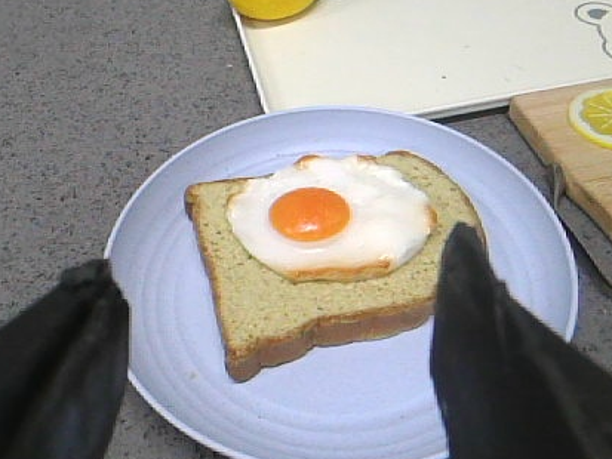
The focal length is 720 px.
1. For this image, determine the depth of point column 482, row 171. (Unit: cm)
39.8 centimetres.
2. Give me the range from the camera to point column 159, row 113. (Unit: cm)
48.5 centimetres.
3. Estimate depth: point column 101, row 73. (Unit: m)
0.520 metres.
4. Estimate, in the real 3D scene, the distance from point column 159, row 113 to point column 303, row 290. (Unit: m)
0.202 metres.
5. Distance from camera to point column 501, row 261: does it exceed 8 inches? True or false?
True.
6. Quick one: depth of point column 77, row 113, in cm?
48.9 centimetres.
